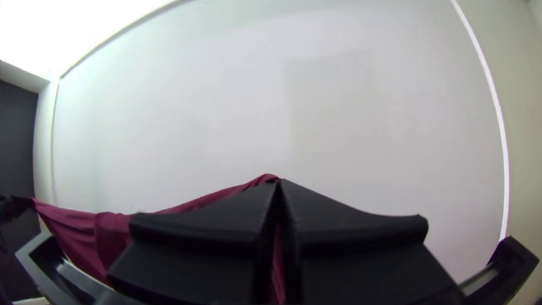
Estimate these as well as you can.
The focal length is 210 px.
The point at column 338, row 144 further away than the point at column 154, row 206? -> No
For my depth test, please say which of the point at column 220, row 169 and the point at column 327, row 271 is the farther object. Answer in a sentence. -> Comparing how far the point at column 220, row 169 and the point at column 327, row 271 are from the camera, the farther is the point at column 220, row 169.
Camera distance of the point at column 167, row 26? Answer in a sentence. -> The distance from the camera to the point at column 167, row 26 comes out to 57.2 centimetres.
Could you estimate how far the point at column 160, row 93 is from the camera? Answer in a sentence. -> By my estimate, the point at column 160, row 93 is 56.6 centimetres from the camera.
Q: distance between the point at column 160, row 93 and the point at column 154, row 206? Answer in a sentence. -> The point at column 154, row 206 lies at a distance from the point at column 160, row 93 of about 34.1 centimetres.
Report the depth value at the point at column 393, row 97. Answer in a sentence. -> The depth at the point at column 393, row 97 is 44.7 centimetres.
